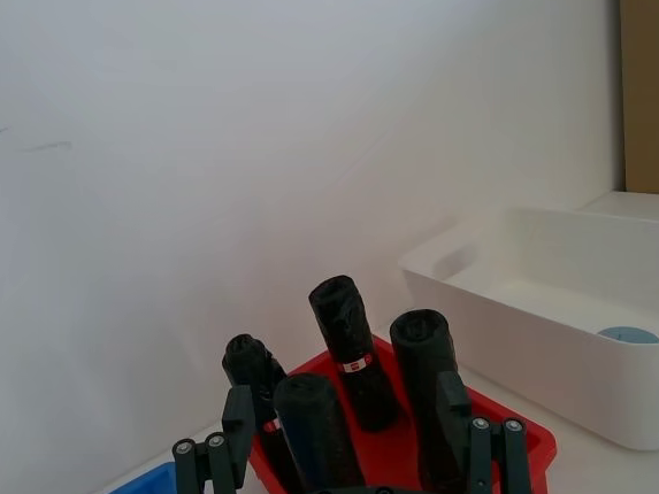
What's the distance from my viewpoint to the spot at column 499, row 59? Answer in a sentence.
Answer:
The camera is 648 mm from the spot at column 499, row 59.
Distance of the spot at column 557, row 402 relative to the spot at column 58, row 445? Tell me briefly.
Answer:
Best guess: 481 mm.
how much behind the spot at column 83, row 125 is the spot at column 481, row 175
Answer in a sentence.
Answer:
It's 252 mm farther away.
Between the spot at column 557, row 402 and the spot at column 476, row 464, which is nearer the lens? Answer in a sentence.
Answer:
That would be the spot at column 476, row 464.
Can you measure the spot at column 512, row 239 to the spot at column 83, row 125? Tell me briefly.
Answer:
Around 512 mm.
Which is closer to the camera if you compare the spot at column 512, row 239 and the spot at column 58, row 445? Answer in a sentence.
Answer:
That would be the spot at column 58, row 445.
